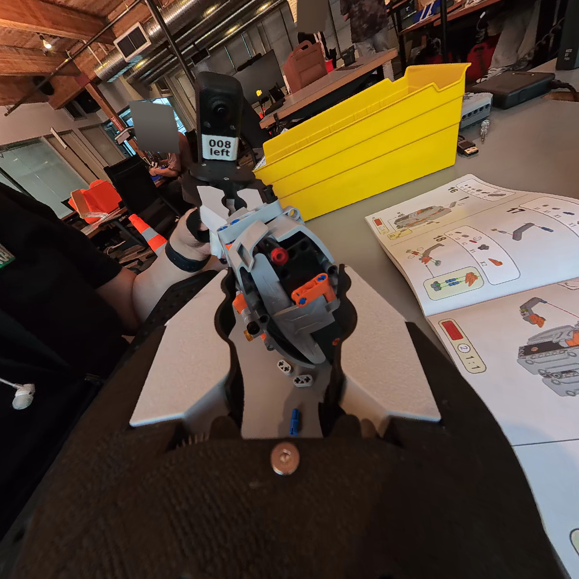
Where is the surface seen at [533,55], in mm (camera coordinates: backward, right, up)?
(-2001, 2008, 1931)

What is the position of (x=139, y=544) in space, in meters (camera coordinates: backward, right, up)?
(-0.040, -0.025, -0.042)

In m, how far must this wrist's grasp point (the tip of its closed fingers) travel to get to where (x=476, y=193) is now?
0.238

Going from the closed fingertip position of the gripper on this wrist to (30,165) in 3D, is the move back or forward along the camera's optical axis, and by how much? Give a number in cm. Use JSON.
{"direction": "forward", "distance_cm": 453.8}

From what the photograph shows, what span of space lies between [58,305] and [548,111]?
652mm

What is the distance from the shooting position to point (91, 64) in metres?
4.954

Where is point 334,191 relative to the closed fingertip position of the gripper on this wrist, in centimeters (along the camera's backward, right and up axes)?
(-19.5, 6.6, 12.6)

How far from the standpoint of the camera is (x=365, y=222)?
311mm

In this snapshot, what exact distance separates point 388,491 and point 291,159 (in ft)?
1.117

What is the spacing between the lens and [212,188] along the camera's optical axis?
0.250 m

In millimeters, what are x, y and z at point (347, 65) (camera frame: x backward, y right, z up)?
(-1798, 430, 1655)

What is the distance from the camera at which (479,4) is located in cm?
201.0

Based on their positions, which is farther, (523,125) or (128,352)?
(523,125)

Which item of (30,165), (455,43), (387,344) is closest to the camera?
(387,344)

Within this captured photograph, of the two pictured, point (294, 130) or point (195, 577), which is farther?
point (294, 130)

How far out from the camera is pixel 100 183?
2569 mm

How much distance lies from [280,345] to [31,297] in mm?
289

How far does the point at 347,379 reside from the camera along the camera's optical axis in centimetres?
7.1

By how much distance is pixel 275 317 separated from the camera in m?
0.138

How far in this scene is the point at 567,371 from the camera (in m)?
0.120

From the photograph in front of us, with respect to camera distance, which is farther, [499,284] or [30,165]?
[30,165]

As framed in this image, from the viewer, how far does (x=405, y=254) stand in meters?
0.212

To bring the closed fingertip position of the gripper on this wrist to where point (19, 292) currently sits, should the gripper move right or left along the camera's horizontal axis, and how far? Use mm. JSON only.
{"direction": "left", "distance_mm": 277}

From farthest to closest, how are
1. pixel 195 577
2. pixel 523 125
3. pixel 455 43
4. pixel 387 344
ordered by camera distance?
pixel 455 43 > pixel 523 125 > pixel 387 344 > pixel 195 577

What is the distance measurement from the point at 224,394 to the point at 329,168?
32.6 cm

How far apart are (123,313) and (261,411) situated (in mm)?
313

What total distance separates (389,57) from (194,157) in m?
2.675
